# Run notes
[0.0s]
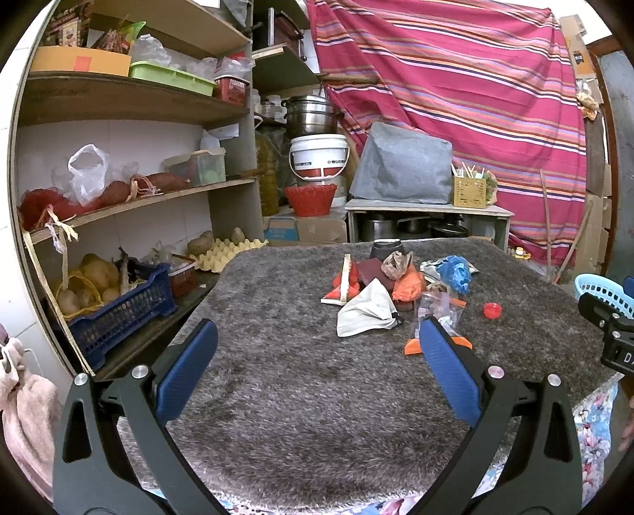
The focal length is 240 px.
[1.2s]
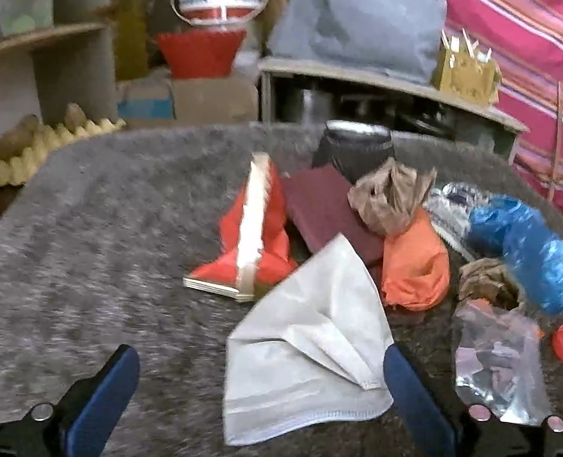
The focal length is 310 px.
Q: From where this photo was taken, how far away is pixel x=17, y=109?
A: 55.6 centimeters.
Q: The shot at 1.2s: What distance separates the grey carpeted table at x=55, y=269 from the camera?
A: 18.9 centimeters.
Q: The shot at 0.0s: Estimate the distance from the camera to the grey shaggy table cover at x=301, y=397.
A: 22.4 centimeters.
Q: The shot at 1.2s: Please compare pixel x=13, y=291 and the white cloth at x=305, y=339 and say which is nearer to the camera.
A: The white cloth at x=305, y=339.
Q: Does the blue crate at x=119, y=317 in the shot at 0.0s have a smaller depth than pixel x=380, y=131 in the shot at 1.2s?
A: Nope.
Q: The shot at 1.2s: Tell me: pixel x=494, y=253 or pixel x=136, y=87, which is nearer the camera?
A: Pixel x=494, y=253.
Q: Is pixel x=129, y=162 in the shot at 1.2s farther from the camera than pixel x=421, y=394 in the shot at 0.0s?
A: Yep.
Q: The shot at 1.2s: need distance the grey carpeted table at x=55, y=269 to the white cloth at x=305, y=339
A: 18.7 centimeters.
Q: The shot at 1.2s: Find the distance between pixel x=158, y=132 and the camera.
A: 37.9 centimeters.
